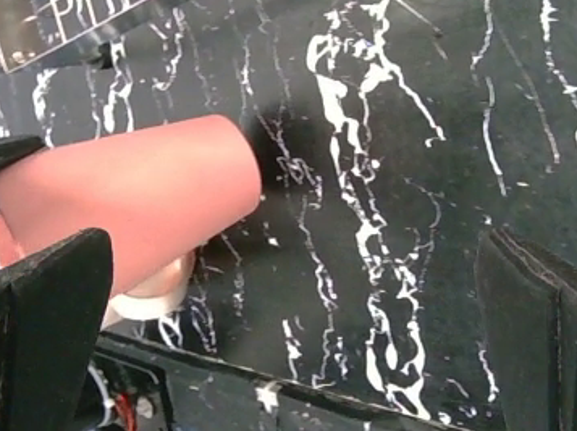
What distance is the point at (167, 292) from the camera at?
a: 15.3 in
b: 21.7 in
a
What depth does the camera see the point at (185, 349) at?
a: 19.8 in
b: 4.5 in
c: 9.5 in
a
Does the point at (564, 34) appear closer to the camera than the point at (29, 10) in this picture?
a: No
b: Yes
b
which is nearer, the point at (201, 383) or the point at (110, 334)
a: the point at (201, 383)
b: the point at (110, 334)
a
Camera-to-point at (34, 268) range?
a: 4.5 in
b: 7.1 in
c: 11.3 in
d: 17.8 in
a
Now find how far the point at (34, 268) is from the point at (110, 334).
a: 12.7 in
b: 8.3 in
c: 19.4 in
c
